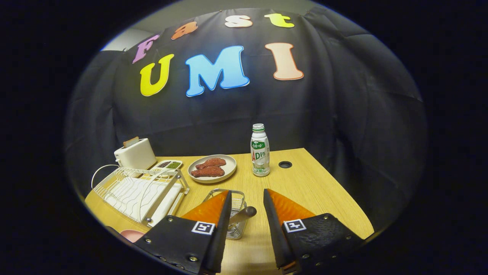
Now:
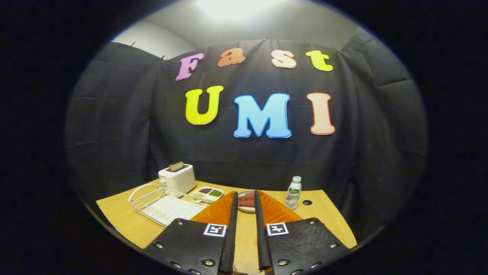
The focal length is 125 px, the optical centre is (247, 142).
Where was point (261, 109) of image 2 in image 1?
[213, 63]
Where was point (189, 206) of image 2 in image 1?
[147, 184]
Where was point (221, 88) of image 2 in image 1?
[172, 55]
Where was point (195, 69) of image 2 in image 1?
[150, 49]
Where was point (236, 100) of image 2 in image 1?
[187, 61]
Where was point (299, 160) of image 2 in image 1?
[266, 111]
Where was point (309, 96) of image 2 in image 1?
[267, 46]
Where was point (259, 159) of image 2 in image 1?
[217, 116]
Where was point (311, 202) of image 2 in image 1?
[290, 164]
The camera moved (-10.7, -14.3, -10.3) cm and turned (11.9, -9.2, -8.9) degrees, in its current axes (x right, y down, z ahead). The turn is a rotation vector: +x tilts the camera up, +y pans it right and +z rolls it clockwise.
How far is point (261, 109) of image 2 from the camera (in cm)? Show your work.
Same point in image 1: (213, 63)
Lens distortion: too large to triangulate
Depth by eye: about 71.8 cm
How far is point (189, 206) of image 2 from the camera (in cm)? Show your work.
Same point in image 1: (147, 184)
Lens distortion: too large to triangulate
Depth by eye: about 46.1 cm
